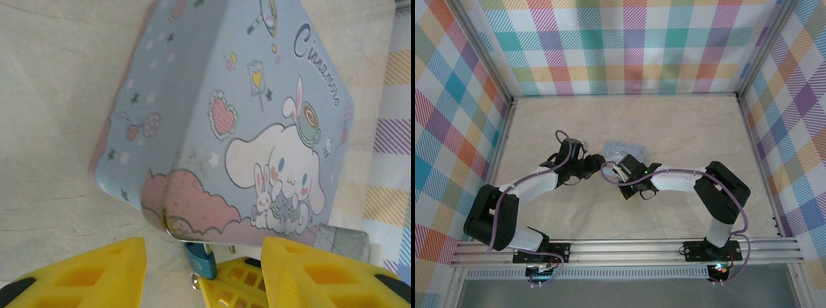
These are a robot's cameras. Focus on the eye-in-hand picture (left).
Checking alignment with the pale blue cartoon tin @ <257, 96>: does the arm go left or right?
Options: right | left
right
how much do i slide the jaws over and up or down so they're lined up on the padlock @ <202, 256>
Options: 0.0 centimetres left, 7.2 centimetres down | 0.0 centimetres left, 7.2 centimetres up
0.0 centimetres left, 7.2 centimetres down
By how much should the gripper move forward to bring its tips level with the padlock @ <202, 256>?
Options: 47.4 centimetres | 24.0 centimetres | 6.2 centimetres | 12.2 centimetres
6.2 centimetres
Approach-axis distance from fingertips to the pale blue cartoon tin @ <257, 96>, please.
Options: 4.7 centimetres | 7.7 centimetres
4.7 centimetres
